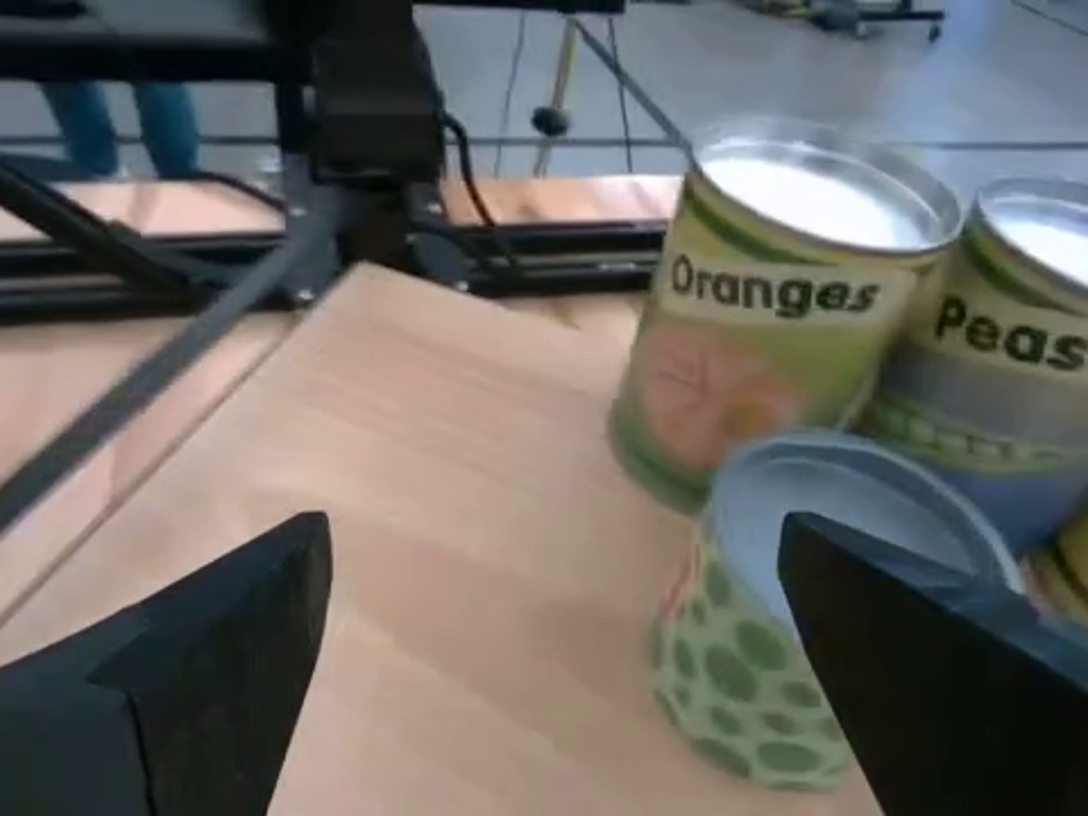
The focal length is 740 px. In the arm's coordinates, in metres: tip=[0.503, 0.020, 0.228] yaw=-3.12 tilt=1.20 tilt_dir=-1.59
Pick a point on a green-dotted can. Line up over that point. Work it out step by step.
Green-dotted can: pixel (737, 690)
Going straight down, the gripper lands at: (509, 773)
Error right in the picture ≈ 0.046 m
Error up in the picture ≈ 0.007 m
Picture right, in the arm's axes = (cos(yaw), sin(yaw)) = (cos(-3.12), sin(-3.12)) = (-1.000, -0.022)
Picture up, in the arm's axes = (-sin(yaw), cos(yaw)) = (0.022, -1.000)
Move = error right × picture right + error up × picture up = 0.046 × (-1.000, -0.022) + 0.007 × (0.022, -1.000) = (-0.046, -0.008) m
New position = tip + move = (0.503, 0.020) + (-0.046, -0.008) = (0.457, 0.012) m
Length of the move = √((-0.046)² + (-0.008)²) = 0.047 m
Lined up already (within 0.02 m)? 0.047 ≥ 0.02, so no
